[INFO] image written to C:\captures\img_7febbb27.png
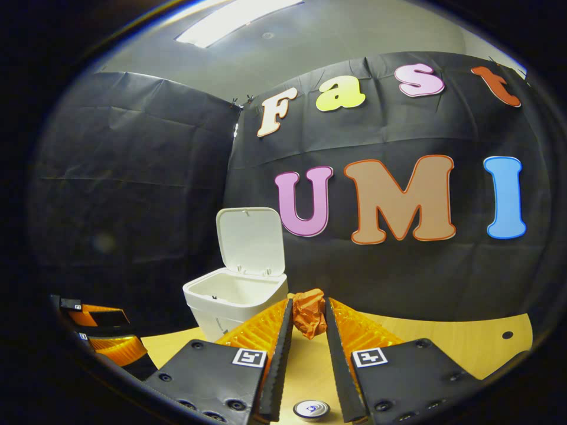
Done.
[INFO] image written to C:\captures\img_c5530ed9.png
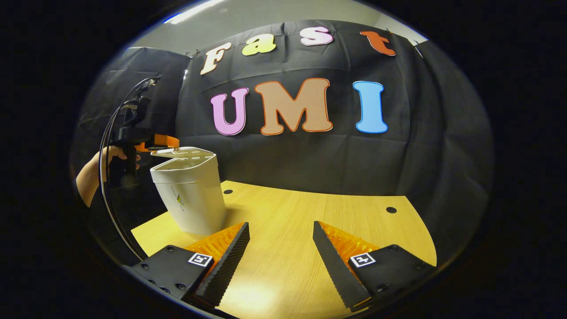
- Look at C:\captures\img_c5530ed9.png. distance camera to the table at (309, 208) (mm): 590
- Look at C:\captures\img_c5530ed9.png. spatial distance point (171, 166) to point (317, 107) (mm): 659
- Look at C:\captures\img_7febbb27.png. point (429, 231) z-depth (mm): 449
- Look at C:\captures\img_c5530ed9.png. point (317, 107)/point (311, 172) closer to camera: point (317, 107)
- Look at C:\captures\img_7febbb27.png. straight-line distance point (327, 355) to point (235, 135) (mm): 1358
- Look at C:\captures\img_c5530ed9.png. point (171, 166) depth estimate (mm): 427
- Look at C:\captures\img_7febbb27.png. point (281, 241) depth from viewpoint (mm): 453
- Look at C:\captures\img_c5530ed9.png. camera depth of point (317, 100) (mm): 561
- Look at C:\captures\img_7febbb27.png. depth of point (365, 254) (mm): 597
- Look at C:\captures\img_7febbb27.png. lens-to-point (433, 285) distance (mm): 433
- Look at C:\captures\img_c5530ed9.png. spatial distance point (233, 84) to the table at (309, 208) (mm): 839
